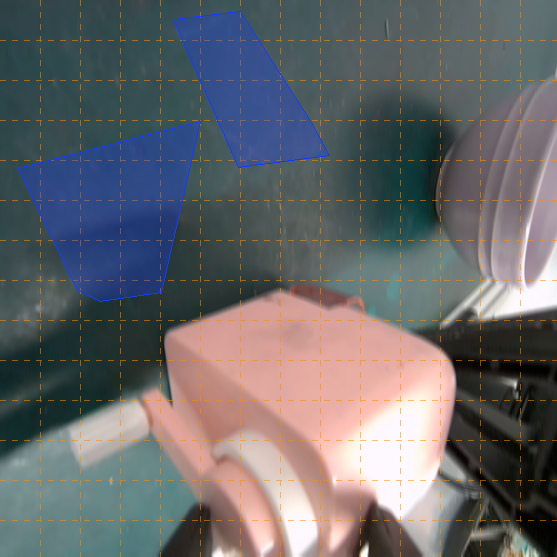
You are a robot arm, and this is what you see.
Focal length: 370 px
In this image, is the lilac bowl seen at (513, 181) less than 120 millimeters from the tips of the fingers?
no
